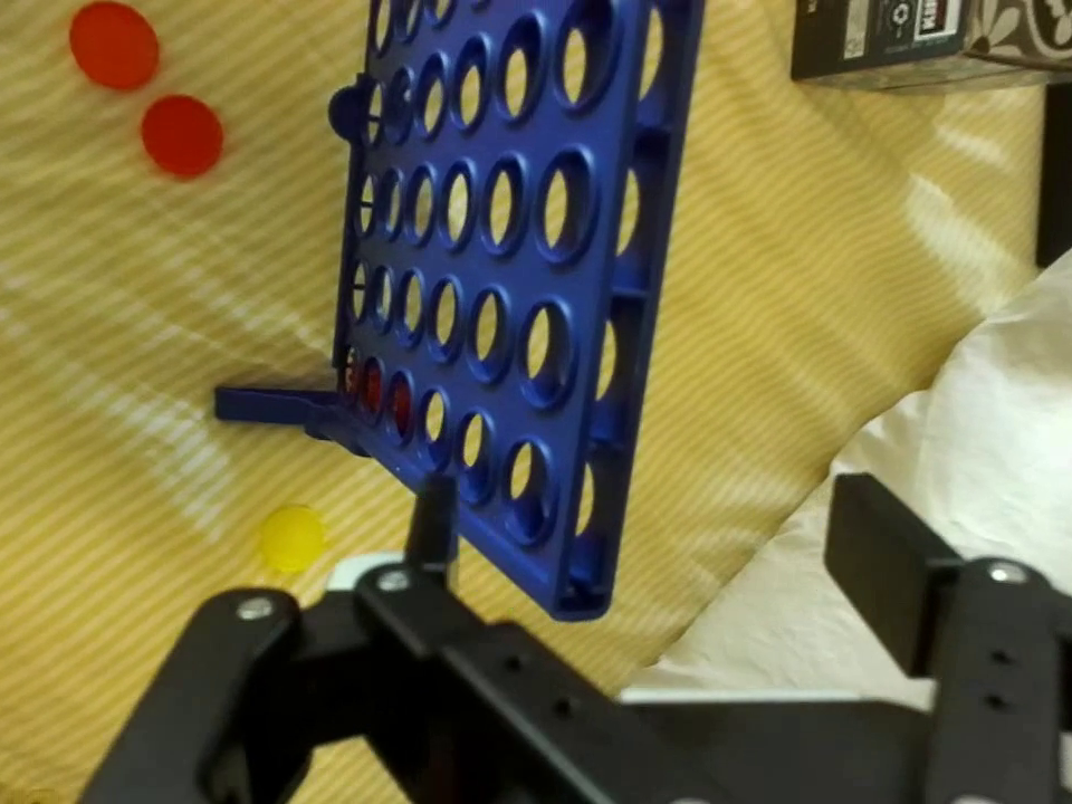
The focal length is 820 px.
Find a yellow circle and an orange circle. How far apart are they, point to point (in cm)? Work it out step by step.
Yellow circle: pixel (289, 534), depth ≈ 39.5 cm
Orange circle: pixel (111, 31), depth ≈ 32.5 cm
Gap across the image ≈ 21.7 cm
Depth gap = 39.5 − 32.5 = 7.0 cm
Distance = √(gap across the image² + depth gap²) = √(21.7² + 7.0²) = 22.8 cm
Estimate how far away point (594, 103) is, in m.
0.176
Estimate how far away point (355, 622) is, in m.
0.116
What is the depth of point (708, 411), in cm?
48.8
